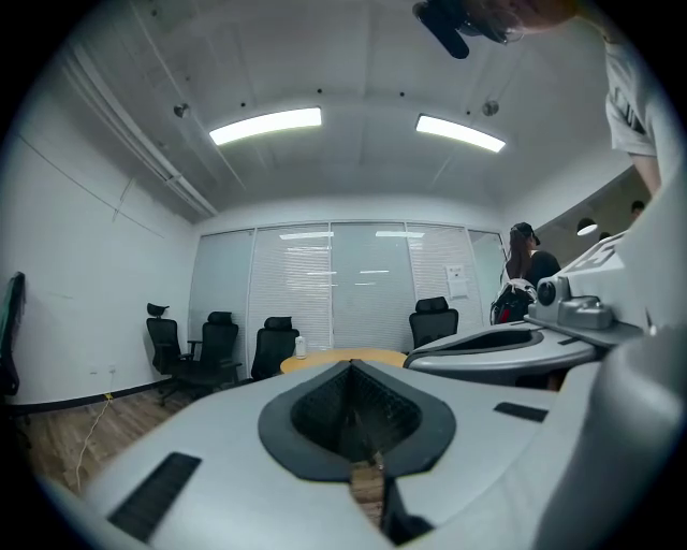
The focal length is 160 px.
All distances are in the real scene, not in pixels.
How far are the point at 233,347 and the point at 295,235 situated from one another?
1.701 m

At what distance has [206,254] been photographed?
2042 mm

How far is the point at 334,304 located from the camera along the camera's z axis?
189.9 cm

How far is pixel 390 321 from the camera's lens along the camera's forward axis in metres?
1.859

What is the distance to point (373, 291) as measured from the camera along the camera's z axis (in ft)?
6.370

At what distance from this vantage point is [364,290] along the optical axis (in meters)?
1.942

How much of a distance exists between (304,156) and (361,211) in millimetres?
1365

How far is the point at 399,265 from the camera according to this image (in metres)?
2.023

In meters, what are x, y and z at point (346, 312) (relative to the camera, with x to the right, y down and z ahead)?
(-0.002, 0.416, 1.881)

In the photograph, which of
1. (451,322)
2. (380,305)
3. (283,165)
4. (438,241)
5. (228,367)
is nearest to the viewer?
(228,367)

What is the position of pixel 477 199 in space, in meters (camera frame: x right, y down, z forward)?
(2.439, -1.451, 2.367)

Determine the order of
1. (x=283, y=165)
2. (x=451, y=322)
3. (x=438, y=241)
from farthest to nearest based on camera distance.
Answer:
(x=283, y=165), (x=438, y=241), (x=451, y=322)

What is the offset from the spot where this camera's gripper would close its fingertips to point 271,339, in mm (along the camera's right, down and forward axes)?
(-838, 644, 1518)

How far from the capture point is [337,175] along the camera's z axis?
236.5 centimetres

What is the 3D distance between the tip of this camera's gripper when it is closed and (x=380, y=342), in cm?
187.7

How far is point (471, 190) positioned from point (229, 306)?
446.9 cm

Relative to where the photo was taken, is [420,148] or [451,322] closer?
[451,322]

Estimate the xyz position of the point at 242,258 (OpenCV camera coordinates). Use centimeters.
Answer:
(-145.5, -25.9, 202.8)

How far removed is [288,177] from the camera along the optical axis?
2.353m

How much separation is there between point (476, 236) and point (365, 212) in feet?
6.149

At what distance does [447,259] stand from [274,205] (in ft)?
8.707

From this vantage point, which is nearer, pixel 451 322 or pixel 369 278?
pixel 451 322

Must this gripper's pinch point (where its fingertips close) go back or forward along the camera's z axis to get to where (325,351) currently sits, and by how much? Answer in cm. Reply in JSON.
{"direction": "forward", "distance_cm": 140.9}

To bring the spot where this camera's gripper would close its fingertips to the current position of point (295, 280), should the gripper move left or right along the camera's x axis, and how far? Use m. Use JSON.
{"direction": "left", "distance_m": 0.638}

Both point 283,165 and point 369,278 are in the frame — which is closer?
point 369,278

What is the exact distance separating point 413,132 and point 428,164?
2.368ft

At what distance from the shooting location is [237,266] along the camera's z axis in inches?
78.75
